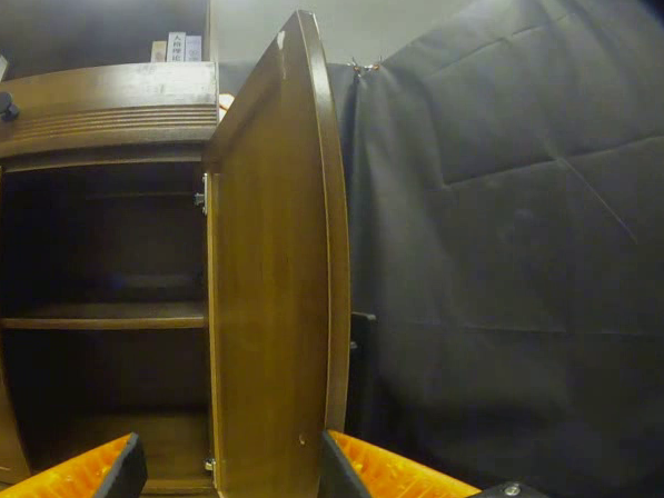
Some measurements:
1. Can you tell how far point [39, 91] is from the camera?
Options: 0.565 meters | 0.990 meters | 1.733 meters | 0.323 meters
0.323 meters
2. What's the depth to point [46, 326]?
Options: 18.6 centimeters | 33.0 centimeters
33.0 centimeters
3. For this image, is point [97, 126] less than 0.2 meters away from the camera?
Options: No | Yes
No
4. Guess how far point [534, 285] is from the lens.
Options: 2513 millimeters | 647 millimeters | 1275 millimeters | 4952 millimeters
647 millimeters
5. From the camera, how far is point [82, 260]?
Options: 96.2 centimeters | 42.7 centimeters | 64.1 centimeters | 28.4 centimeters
64.1 centimeters
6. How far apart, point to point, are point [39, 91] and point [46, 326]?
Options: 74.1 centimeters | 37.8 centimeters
37.8 centimeters
